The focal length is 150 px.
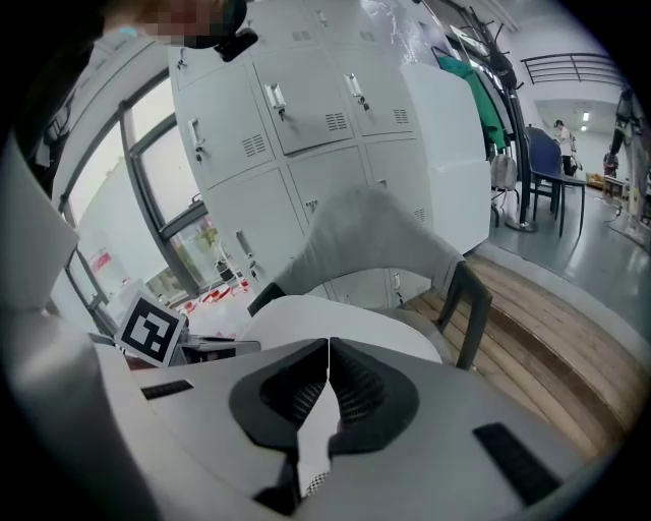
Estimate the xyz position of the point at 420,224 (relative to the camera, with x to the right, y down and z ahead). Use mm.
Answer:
(237, -100, 361)

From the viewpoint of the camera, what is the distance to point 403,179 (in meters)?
0.576

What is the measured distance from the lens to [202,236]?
112.8cm

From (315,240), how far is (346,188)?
0.194 meters

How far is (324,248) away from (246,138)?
0.463 metres

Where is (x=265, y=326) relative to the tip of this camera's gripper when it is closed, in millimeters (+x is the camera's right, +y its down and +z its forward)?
(-105, 59, 145)

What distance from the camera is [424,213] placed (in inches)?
26.18

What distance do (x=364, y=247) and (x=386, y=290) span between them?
1.338ft

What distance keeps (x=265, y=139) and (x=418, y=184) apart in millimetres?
645

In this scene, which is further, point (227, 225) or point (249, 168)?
point (227, 225)

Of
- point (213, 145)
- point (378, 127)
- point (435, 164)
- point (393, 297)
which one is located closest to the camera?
point (213, 145)

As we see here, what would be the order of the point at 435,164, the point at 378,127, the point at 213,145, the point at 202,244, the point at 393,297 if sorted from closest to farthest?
1. the point at 213,145
2. the point at 378,127
3. the point at 435,164
4. the point at 393,297
5. the point at 202,244

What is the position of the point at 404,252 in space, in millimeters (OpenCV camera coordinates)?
(217, -29, 422)

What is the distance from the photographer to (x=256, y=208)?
19.51 inches

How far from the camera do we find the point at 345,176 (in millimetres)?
523

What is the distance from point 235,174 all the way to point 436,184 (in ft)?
2.722

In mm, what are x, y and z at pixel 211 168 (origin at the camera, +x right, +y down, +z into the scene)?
(-402, -320, 399)

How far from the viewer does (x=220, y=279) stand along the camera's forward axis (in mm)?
1236

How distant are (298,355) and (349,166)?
1.970ft

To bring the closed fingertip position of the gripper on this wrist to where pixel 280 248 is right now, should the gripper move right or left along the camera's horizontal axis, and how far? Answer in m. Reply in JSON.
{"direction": "left", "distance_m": 0.182}

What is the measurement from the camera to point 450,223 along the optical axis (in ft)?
2.116

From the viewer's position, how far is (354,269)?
537 mm

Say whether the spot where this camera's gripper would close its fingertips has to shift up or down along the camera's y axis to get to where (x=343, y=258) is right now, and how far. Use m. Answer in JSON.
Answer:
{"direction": "up", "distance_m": 0.066}

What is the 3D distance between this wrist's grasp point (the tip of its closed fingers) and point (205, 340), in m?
0.187

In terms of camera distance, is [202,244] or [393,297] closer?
[393,297]

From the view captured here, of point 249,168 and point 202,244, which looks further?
point 202,244

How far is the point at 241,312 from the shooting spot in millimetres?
786
